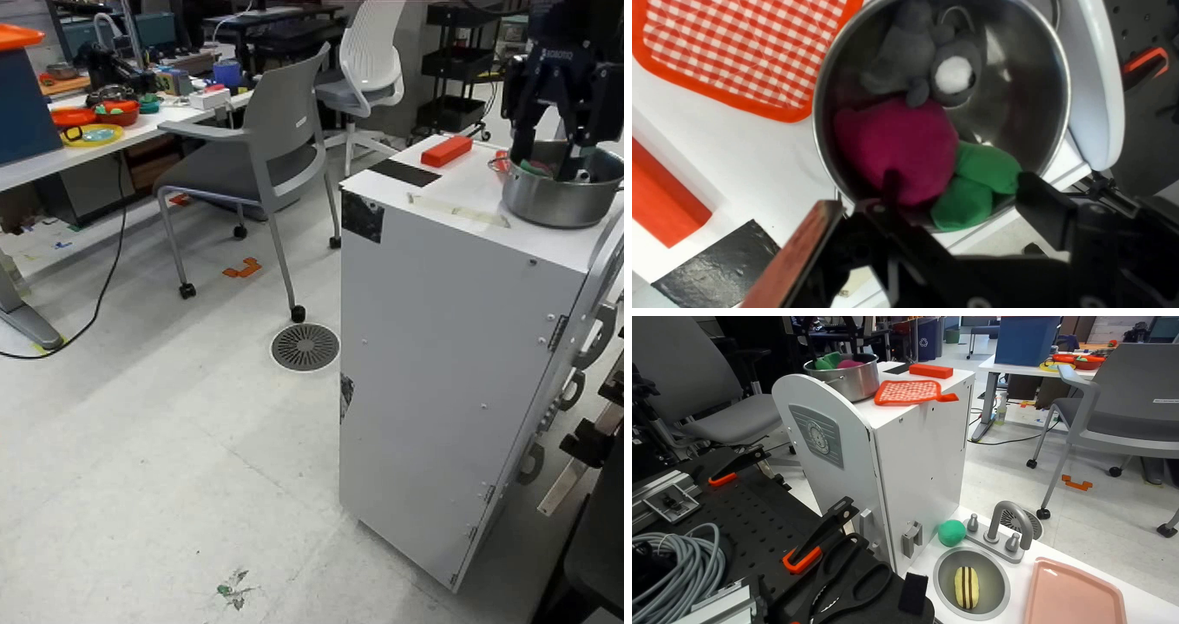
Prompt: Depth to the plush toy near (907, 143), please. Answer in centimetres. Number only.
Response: 15.4

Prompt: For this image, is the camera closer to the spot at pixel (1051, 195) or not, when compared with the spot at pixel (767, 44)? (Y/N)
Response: Y

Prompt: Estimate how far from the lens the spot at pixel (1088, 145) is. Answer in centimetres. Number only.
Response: 21.3

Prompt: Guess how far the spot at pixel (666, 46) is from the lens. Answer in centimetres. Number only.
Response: 17.3

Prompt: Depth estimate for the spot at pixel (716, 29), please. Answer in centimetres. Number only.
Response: 17.4

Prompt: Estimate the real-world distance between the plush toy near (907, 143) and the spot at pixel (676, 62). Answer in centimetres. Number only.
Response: 13.9

